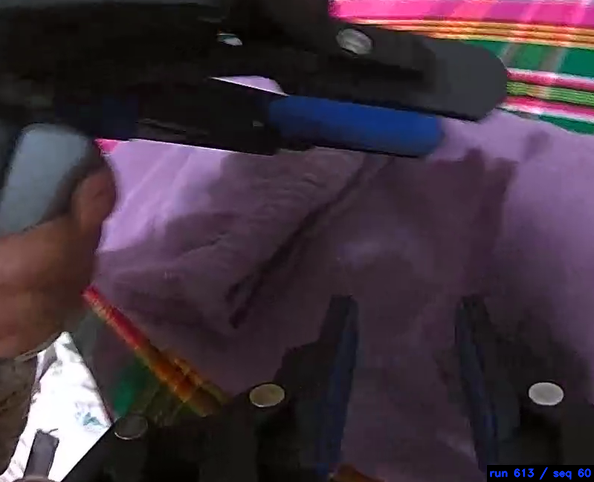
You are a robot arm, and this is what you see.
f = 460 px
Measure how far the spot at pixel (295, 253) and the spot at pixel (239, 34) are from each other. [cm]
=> 11.5 cm
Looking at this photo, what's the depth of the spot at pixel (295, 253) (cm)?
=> 18.8 cm
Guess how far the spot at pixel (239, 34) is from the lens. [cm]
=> 8.2 cm
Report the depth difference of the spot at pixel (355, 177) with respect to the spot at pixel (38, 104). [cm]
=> 8.8 cm
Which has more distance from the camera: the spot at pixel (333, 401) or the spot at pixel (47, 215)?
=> the spot at pixel (47, 215)
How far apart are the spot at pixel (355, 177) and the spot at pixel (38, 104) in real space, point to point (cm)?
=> 13.4 cm
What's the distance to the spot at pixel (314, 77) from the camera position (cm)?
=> 9.2 cm
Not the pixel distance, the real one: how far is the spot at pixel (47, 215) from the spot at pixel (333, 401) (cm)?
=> 8.7 cm
